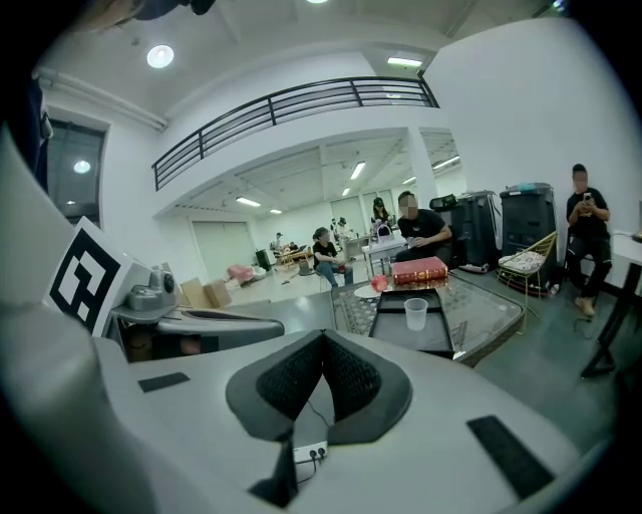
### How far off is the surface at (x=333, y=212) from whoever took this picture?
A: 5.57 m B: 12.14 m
A

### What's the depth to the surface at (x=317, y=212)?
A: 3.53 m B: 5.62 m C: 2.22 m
B

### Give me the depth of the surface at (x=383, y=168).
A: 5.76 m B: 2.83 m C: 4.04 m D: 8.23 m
C

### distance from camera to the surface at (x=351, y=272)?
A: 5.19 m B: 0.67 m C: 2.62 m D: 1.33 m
C

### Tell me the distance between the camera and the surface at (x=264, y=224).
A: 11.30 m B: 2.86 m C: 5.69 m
C

